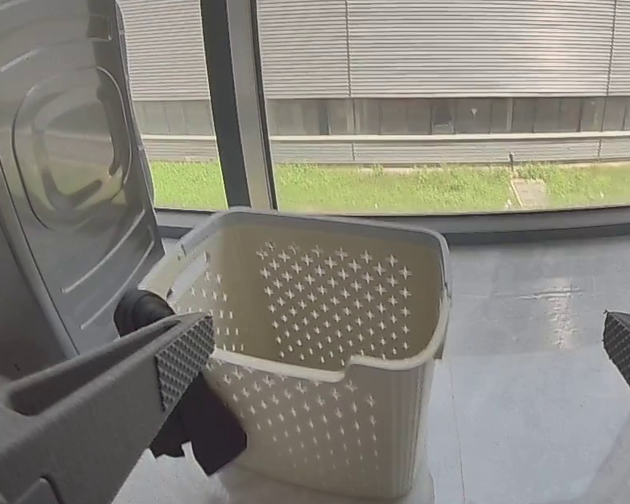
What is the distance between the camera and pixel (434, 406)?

76.1 centimetres.

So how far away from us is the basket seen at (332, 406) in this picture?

49.5 centimetres.

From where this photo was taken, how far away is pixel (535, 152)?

99.5 centimetres.

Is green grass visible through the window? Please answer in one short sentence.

Yes, green grass is visible through the window.

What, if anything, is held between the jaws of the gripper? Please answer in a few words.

Nothing; the jaws are apart.

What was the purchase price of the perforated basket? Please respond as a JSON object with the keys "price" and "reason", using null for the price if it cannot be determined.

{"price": null, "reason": "The purchase price cannot be determined from the photo."}

